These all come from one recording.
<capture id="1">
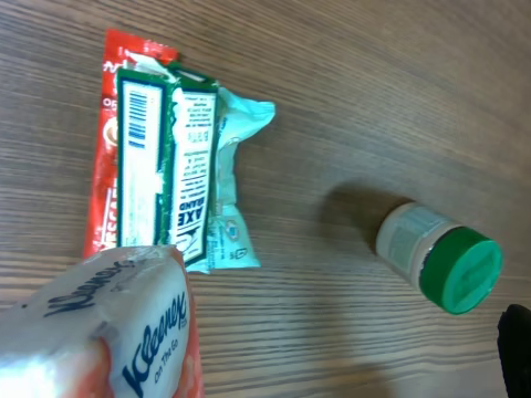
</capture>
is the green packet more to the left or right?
Left.
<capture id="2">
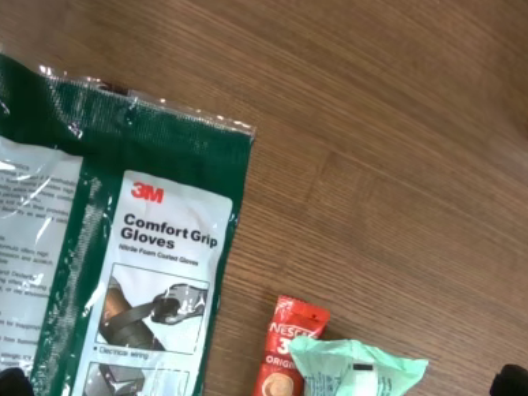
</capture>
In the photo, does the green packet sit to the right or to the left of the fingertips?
Left.
